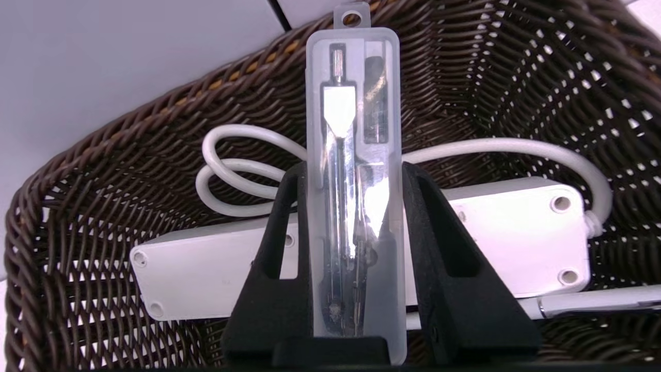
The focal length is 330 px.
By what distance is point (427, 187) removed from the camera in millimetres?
109

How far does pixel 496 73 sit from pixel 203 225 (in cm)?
22.0

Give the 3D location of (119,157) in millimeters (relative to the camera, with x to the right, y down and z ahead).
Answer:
(-114, -14, 180)

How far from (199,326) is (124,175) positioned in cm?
11.4

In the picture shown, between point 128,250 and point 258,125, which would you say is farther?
point 128,250

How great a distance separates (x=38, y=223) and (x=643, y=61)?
28.0 centimetres

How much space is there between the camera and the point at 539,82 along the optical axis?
6.28 inches

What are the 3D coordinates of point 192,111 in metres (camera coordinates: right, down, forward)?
(-0.069, -0.037, 0.171)

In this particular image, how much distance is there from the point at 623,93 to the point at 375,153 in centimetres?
9.6

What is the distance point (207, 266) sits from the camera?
0.607 feet

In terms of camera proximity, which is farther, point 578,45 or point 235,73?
point 235,73

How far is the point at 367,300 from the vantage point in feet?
0.40

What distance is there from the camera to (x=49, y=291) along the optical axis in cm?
16.9

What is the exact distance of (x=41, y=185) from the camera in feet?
0.58

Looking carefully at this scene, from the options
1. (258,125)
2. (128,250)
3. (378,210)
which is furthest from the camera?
(128,250)

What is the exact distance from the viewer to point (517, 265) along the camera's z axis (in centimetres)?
14.4

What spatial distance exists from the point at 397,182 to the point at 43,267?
0.619ft

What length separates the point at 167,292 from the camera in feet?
0.64

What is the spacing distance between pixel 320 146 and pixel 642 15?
0.26 metres

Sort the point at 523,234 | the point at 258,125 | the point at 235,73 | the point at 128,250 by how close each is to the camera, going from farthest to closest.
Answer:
1. the point at 128,250
2. the point at 258,125
3. the point at 235,73
4. the point at 523,234

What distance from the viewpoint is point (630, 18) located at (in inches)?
4.79

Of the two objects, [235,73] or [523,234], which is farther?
[235,73]

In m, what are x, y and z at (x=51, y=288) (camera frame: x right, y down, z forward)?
(-0.142, 0.054, 0.171)
